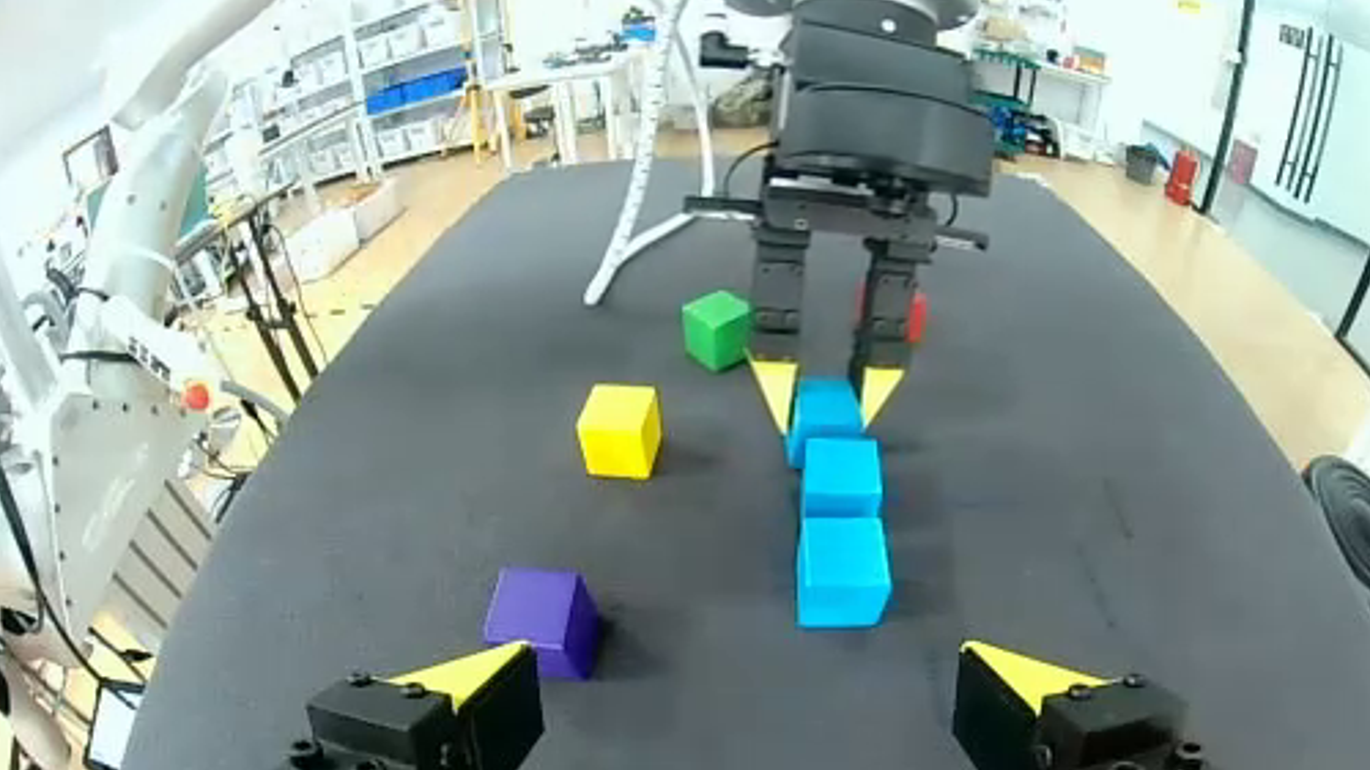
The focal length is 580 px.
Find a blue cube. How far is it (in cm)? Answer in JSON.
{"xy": [826, 412], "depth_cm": 25.9}
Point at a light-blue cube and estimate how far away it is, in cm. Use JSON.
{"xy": [845, 563], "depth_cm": 19.8}
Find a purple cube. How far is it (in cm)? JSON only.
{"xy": [541, 606], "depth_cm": 18.0}
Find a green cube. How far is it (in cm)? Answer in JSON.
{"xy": [716, 319], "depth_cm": 30.9}
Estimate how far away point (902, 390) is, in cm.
31.5
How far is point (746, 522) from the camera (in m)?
0.248
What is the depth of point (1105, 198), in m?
3.009
